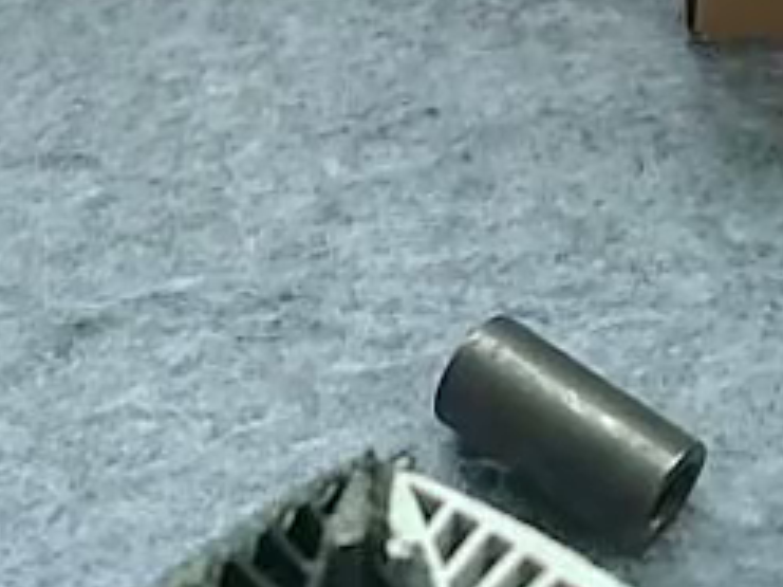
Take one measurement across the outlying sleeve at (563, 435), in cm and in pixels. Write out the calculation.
Real size ~ 1.9 cm
Endpoints: (527, 492), (602, 378)
Apparent size = sqrt((602 - 527)**2 + (492 - 378)**2) = 136 px
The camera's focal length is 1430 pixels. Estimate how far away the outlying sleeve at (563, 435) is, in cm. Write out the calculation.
Depth = focal length * real size / apparent size = 1430 * 1.9 / 136 = 20.0 cm
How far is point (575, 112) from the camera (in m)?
0.237
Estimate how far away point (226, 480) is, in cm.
20.6
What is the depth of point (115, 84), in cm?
25.0
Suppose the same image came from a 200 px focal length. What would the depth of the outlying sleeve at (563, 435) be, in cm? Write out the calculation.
Depth = focal length * real size / apparent size = 200 * 1.9 / 136 = 2.8 cm
